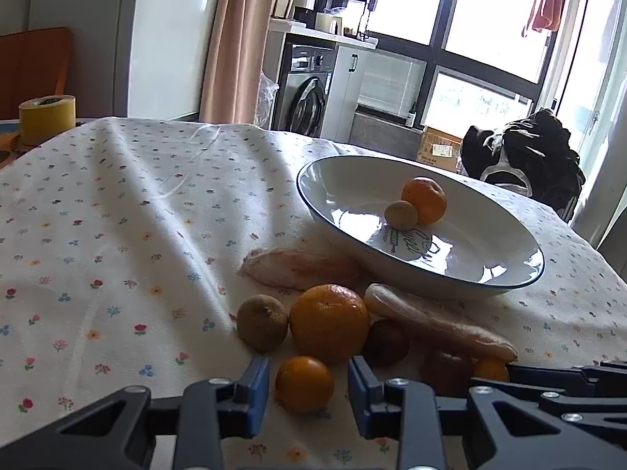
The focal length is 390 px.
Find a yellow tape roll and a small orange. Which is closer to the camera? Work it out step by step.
Yellow tape roll: at (48, 116), depth ≈ 36.2 cm
Small orange: at (422, 193), depth ≈ 31.9 cm
Compare the depths: 31.9 < 36.2
Answer: small orange
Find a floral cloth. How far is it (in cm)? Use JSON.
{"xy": [83, 275], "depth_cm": 20.2}
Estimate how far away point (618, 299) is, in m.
0.321
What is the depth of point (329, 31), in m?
1.750
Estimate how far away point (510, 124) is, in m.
1.128
